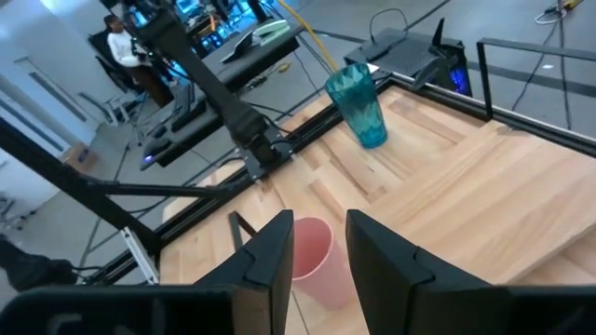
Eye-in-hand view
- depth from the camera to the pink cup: 31.8 centimetres
